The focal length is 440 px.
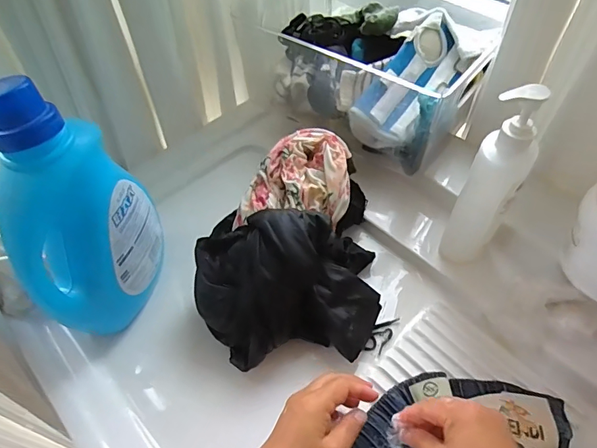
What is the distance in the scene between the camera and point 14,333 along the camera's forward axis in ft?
1.910

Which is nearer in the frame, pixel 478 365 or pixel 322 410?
pixel 322 410

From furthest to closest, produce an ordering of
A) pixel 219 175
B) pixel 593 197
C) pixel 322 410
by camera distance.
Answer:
pixel 219 175 → pixel 593 197 → pixel 322 410

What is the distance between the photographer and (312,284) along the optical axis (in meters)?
0.476

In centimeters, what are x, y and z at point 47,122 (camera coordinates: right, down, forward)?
(-21.6, -8.6, 37.3)

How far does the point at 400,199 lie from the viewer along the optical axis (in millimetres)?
708

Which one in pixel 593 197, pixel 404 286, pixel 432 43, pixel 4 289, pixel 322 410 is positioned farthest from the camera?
pixel 404 286

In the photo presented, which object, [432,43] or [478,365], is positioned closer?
[478,365]

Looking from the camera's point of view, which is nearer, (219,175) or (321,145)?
(321,145)

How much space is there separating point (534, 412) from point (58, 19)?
0.650 m

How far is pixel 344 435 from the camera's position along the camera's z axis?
0.387 metres

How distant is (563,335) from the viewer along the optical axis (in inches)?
19.27

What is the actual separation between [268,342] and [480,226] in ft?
0.900

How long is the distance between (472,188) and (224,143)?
1.334 feet

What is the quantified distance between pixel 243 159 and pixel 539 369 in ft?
1.677

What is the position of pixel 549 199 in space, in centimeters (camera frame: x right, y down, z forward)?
(33.5, -3.2, 60.7)

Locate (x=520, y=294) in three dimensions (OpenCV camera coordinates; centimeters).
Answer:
(25.0, 8.0, 50.6)

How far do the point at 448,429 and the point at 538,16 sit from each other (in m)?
0.416

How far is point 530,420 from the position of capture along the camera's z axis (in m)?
0.446

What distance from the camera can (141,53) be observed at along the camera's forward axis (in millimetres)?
621

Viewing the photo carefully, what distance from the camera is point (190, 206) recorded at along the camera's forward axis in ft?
2.243

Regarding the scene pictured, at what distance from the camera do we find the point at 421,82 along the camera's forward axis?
62.6 cm

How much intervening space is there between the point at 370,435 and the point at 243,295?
19.4 centimetres
